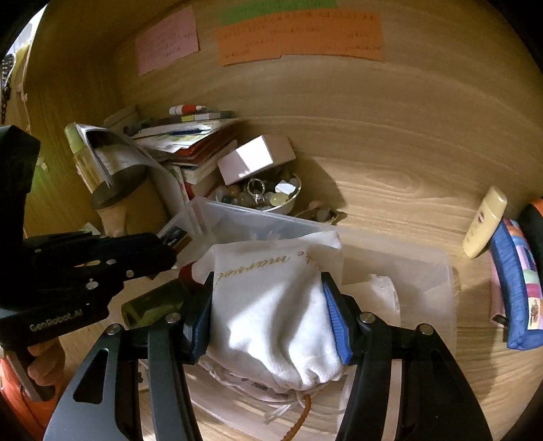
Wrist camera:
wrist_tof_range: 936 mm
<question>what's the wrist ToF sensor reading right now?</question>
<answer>936 mm</answer>
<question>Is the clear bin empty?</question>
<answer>No, there are things inside it, including a white cloth bundle.</answer>
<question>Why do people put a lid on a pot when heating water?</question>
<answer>It keeps the heat in so the water boils faster.</answer>
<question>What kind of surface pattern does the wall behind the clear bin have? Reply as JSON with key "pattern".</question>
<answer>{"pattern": "wood grain"}</answer>
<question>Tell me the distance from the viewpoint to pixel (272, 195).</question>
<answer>9.3 in</answer>
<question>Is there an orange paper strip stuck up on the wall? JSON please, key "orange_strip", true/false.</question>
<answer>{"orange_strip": true}</answer>
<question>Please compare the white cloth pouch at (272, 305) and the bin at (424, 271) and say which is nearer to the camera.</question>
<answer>the white cloth pouch</answer>
